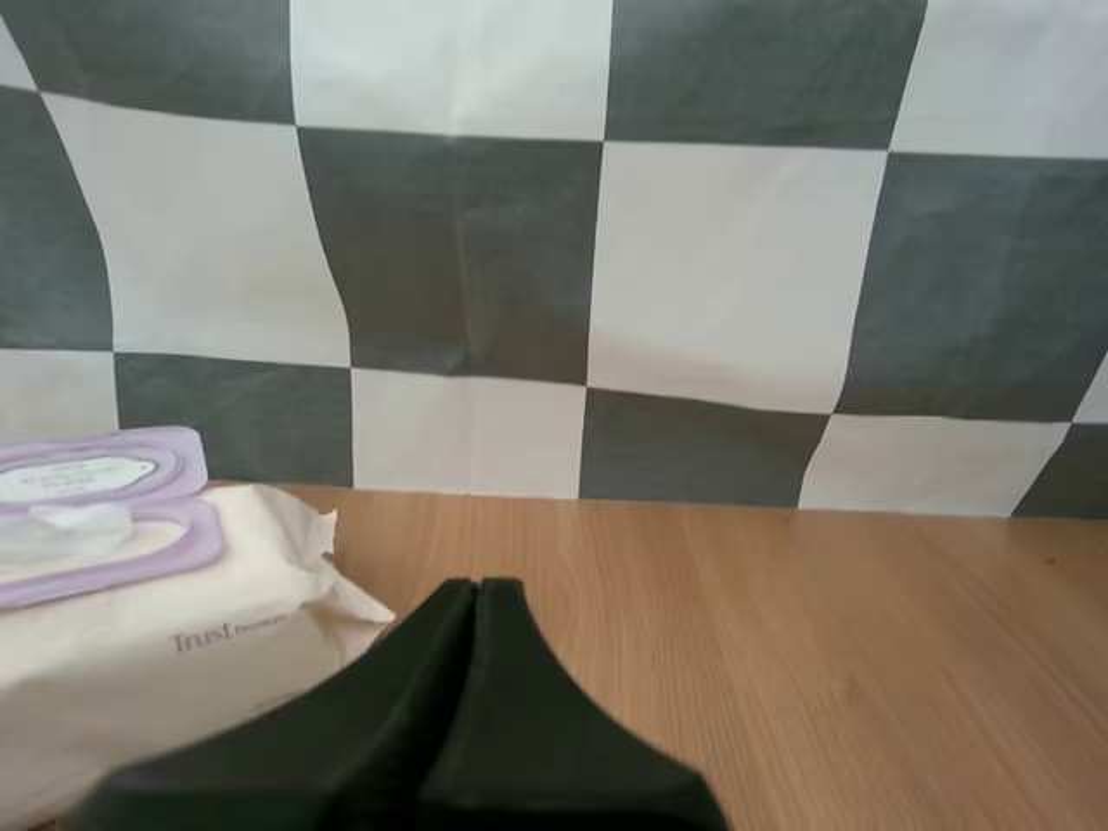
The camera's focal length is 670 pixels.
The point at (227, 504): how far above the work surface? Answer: Approx. 2.8 inches.
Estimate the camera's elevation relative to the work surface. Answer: Approx. 9.7 inches.
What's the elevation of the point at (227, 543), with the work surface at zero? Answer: Approx. 2.9 inches.
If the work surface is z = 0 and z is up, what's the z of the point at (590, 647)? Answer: Approx. 0.0 inches.
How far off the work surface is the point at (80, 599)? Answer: Approx. 3.0 inches.
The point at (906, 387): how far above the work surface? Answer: Approx. 4.1 inches.
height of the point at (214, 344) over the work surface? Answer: Approx. 3.8 inches.
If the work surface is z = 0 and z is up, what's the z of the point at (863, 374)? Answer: Approx. 4.4 inches.
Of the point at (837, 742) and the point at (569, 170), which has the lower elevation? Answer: The point at (837, 742).
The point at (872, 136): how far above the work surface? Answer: Approx. 9.8 inches.
